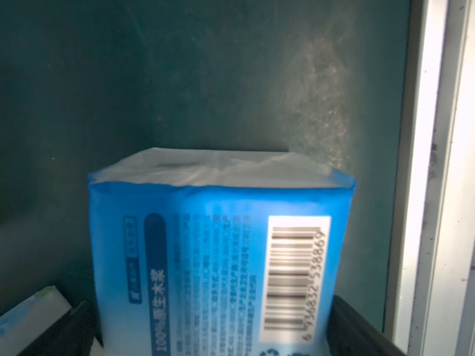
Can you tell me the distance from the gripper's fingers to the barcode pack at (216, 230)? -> Measured at the fingertips, my distance to the barcode pack at (216, 230) is 1.5 inches.
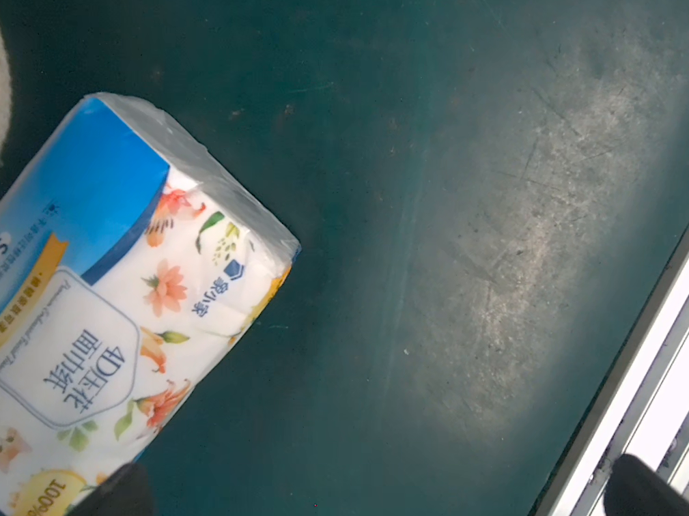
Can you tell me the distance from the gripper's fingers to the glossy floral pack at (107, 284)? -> Measured at the fingertips, my distance to the glossy floral pack at (107, 284) is 4.0 inches.
